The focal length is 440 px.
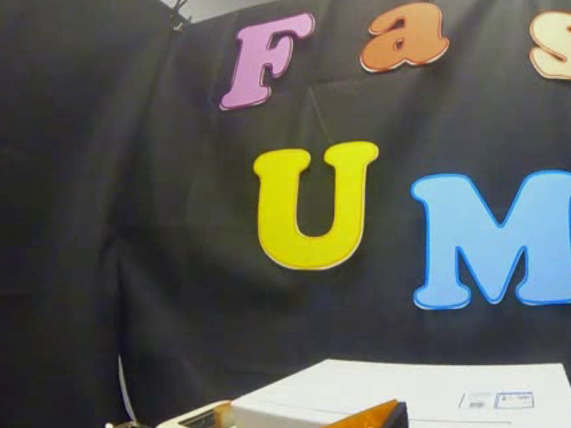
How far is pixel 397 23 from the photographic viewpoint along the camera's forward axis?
1000 millimetres

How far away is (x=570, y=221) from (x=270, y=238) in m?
0.63

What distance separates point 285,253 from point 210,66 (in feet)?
2.24

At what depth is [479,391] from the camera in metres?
0.42

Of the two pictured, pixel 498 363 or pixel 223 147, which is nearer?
pixel 498 363

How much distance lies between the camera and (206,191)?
1089mm

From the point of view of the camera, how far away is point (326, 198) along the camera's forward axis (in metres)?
0.94

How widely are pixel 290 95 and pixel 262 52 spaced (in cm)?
21.4

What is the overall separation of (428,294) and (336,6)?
0.92m

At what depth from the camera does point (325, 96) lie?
3.345ft

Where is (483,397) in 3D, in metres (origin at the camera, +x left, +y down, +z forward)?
(-0.191, 0.228, 0.394)

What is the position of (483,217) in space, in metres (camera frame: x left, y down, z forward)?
(-0.368, 0.006, 0.759)

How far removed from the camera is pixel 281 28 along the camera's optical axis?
1.17 m

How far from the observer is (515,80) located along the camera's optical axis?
79.5cm

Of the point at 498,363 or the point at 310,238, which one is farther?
the point at 310,238

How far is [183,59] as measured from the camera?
128.4 centimetres

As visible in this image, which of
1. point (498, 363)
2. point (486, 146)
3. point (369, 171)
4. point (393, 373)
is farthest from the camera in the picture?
point (369, 171)

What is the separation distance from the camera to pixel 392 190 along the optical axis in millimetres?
870

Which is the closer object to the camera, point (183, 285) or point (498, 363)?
point (498, 363)

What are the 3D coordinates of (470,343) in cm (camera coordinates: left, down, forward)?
(-32.6, 27.9, 72.8)

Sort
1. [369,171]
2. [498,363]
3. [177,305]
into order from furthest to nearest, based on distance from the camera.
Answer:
[177,305]
[369,171]
[498,363]

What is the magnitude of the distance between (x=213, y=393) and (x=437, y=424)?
29.30 inches

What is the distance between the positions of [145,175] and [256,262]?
0.45 m
